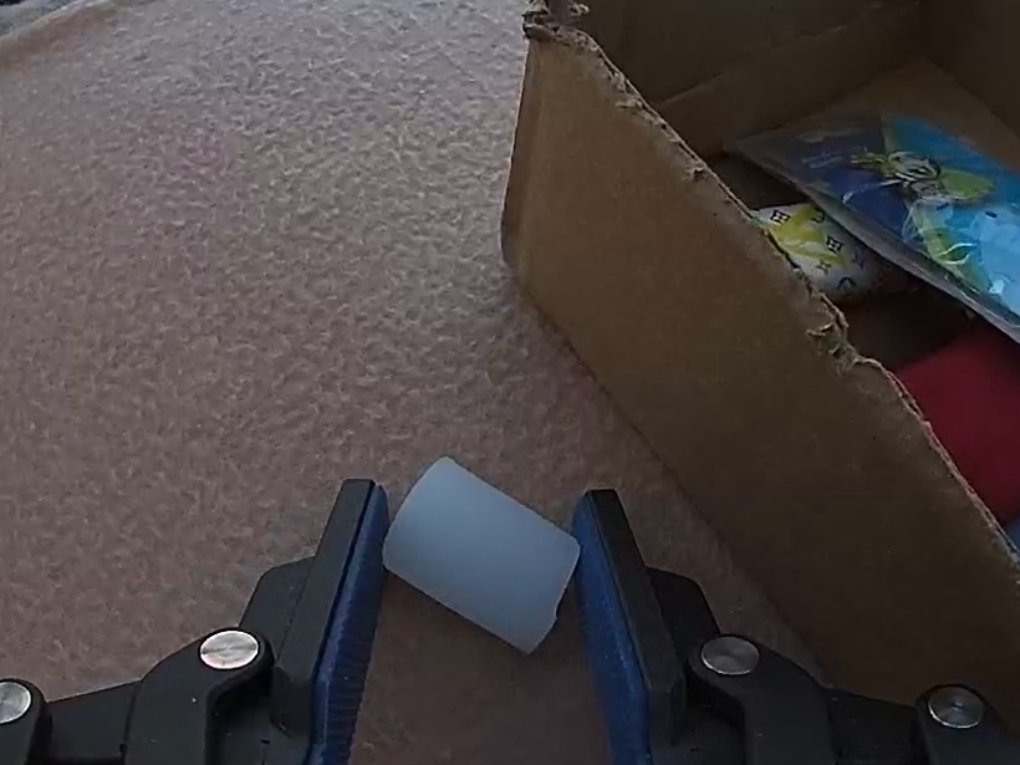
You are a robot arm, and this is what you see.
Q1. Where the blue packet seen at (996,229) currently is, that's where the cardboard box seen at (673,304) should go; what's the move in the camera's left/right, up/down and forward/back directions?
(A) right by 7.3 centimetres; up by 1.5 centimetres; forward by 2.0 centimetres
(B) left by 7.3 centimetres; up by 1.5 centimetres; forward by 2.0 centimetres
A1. A

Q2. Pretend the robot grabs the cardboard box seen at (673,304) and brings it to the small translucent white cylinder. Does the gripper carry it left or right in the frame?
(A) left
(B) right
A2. A

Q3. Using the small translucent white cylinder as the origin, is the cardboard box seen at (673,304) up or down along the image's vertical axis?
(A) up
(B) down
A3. A

